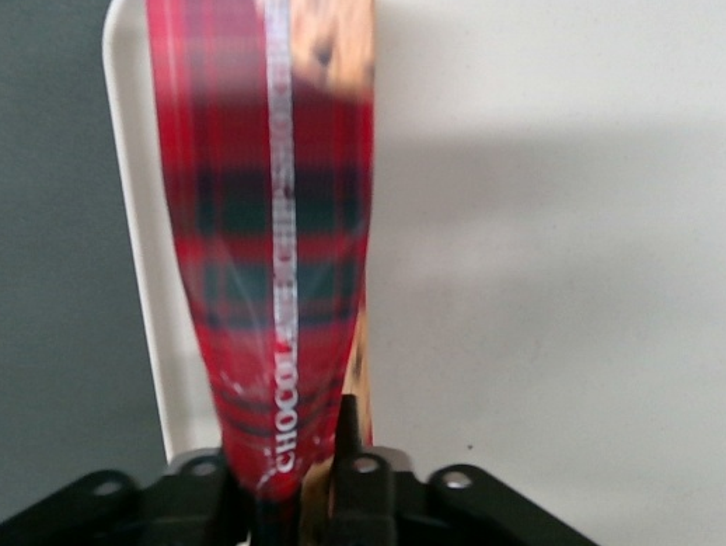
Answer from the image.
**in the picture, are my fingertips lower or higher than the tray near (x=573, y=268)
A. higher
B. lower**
B. lower

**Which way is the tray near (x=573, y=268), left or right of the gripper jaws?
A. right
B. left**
A. right

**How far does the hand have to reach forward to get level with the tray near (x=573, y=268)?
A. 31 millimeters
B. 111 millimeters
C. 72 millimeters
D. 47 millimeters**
D. 47 millimeters

